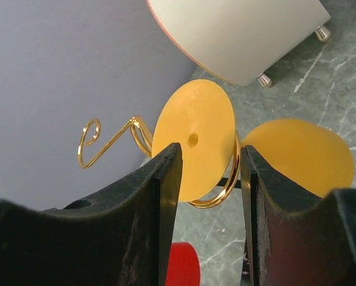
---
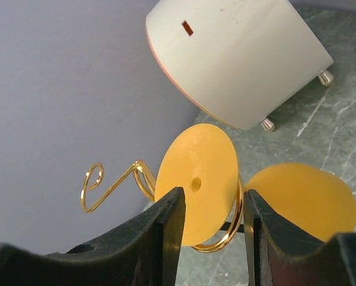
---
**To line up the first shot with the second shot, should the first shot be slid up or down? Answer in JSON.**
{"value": "down"}

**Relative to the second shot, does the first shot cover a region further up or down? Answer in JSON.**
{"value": "down"}

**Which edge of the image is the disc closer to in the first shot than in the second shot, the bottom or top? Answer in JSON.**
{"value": "top"}

